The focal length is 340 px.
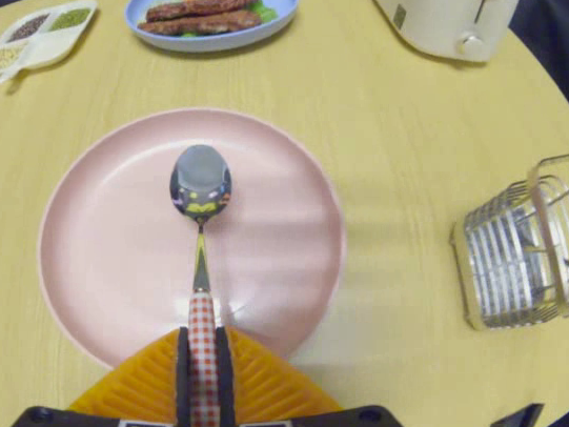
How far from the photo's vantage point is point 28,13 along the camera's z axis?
0.329 metres

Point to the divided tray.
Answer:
[41,35]

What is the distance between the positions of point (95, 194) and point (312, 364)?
0.655 feet

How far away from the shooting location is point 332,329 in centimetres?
20.2

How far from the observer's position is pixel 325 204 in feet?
0.718

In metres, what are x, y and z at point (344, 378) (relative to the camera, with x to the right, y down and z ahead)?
(0.043, 0.117, 0.186)

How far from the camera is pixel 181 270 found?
0.206 m

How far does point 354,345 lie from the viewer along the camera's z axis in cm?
19.7

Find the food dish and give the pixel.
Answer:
(211, 6)

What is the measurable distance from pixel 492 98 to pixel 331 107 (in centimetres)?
20.5

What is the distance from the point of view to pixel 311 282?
207 mm

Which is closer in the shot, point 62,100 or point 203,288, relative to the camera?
point 203,288

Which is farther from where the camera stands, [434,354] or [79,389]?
[434,354]

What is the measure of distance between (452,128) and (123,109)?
30.6 cm

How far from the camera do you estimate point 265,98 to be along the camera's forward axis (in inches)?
11.02

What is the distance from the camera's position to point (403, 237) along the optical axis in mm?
237

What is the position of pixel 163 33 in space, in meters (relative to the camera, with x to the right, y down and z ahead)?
(-0.113, -0.208, 0.278)

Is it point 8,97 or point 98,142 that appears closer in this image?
point 98,142

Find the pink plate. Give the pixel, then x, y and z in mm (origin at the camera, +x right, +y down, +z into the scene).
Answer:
(104, 243), at (-119, 25, 205)

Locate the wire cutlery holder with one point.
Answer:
(530, 248)

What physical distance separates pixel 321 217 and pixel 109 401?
17.3cm
